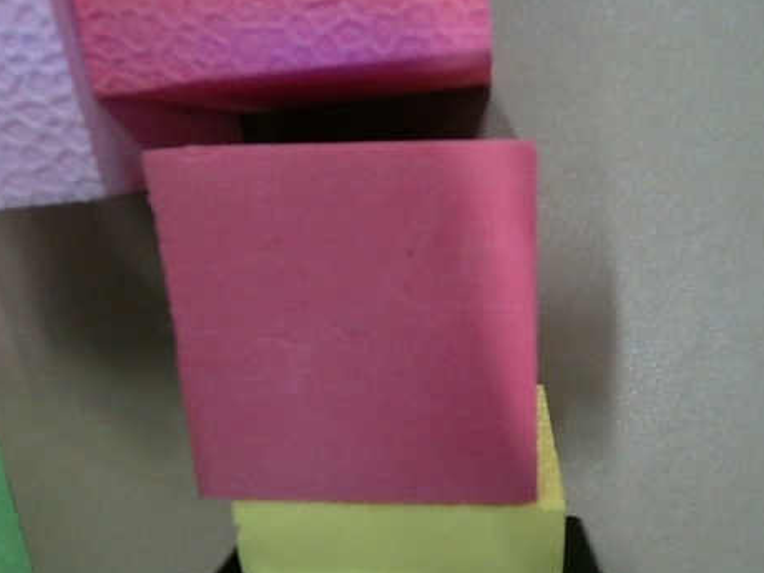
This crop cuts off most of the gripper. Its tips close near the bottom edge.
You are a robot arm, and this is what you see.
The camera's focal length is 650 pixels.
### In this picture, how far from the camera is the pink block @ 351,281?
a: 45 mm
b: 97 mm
b

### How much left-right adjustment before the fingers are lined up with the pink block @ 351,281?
left by 6 mm

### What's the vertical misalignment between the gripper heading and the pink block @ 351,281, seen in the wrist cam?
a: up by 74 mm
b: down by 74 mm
a

